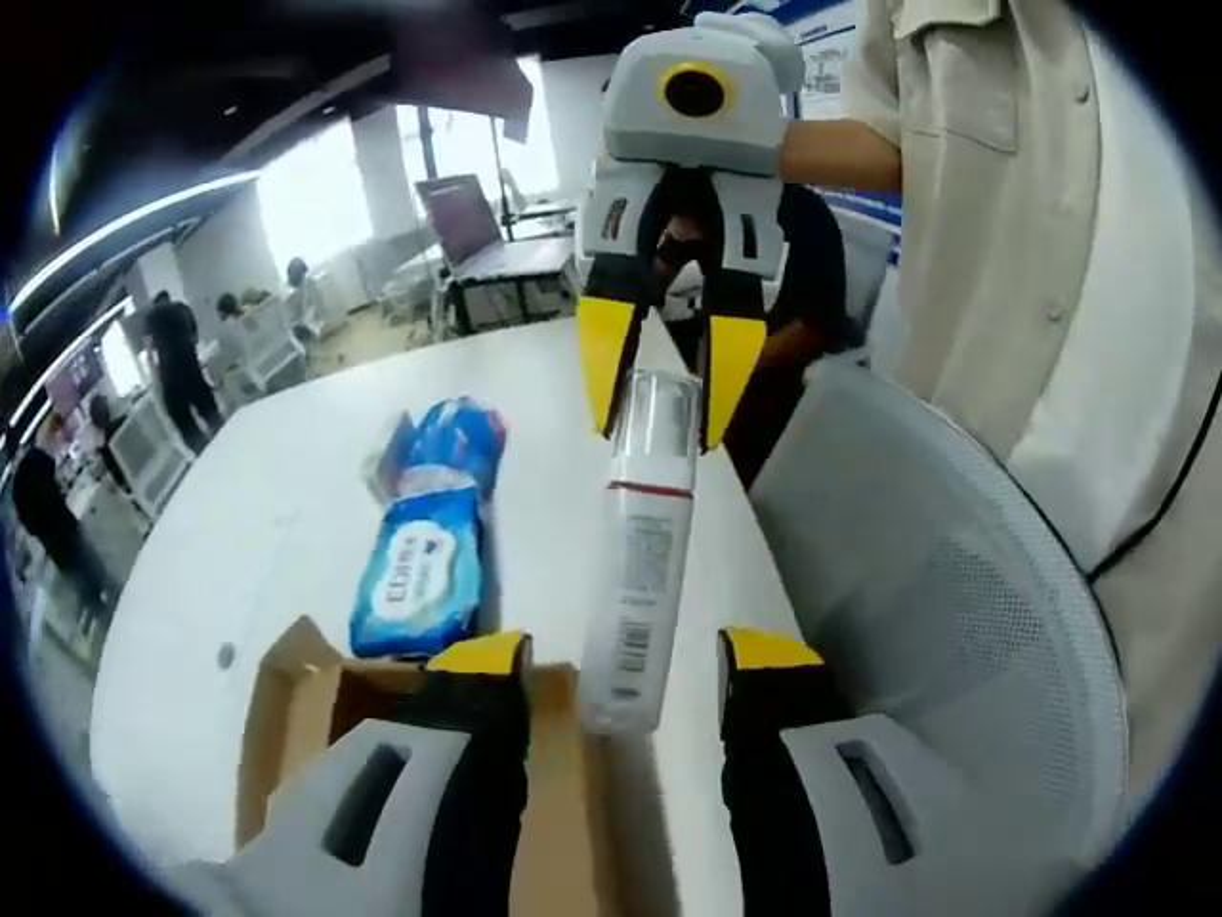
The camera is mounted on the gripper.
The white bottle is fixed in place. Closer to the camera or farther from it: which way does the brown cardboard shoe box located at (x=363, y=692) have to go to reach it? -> Closer.
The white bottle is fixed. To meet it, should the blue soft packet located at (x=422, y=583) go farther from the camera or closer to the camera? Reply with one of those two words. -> Closer.
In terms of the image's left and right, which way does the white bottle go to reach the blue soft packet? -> Left.
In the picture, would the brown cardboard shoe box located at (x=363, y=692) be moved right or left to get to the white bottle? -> Right.
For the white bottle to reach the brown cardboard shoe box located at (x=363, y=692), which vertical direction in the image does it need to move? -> Down.
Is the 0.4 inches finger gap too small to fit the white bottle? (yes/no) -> Yes.
